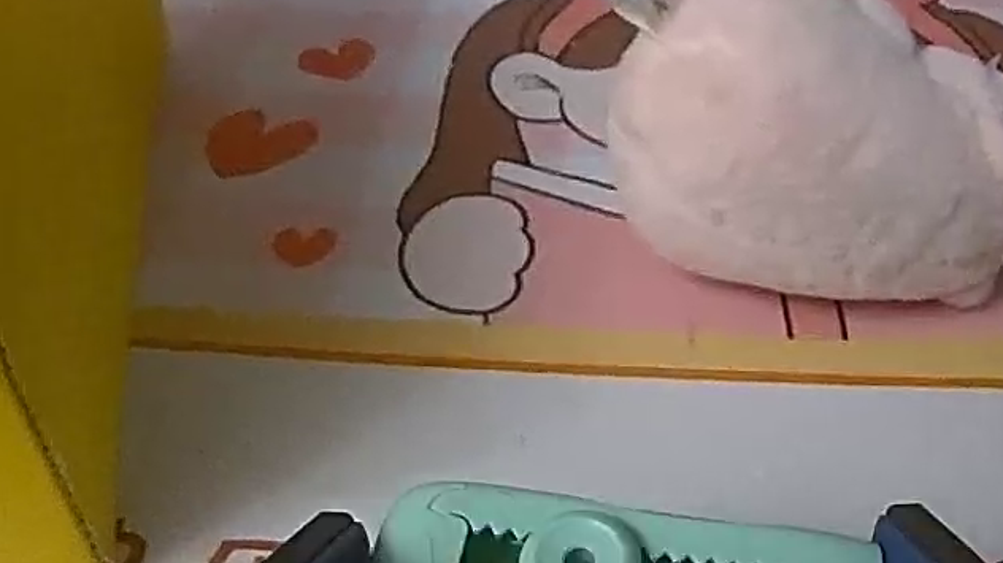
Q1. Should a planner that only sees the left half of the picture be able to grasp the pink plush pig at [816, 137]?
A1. no

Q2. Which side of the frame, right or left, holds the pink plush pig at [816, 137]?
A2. right

